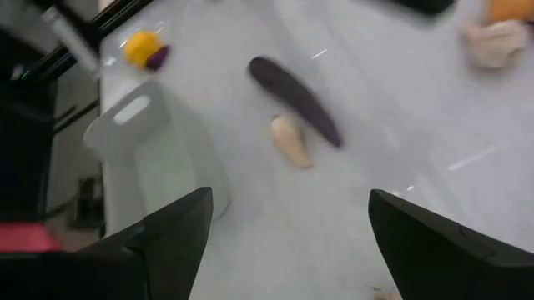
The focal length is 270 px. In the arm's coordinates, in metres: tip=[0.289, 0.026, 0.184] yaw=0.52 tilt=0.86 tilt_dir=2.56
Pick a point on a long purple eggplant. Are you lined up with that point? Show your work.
Long purple eggplant: at (269, 74)
Where the gripper would land, going straight down: (367, 235)
Error right in the picture ~ -0.085 m
Error up in the picture ~ 0.190 m
Picture right, in the arm's axes = (cos(yaw), sin(yaw)) = (cos(0.52), sin(0.52)) = (0.868, 0.497)
Picture up, in the arm's axes = (-sin(yaw), cos(yaw)) = (-0.497, 0.868)
Move = error right * picture right + error up * picture up = -0.085 * (0.868, 0.497) + 0.190 * (-0.497, 0.868) = (-0.168, 0.123) m
Goal = tip + move = (0.289, 0.026) + (-0.168, 0.123) = (0.121, 0.149) m
Distance to move = sqrt((-0.168)**2 + 0.123**2) = 0.208 m
Lined up (within 0.02 m)? 0.208 >= 0.02, so no
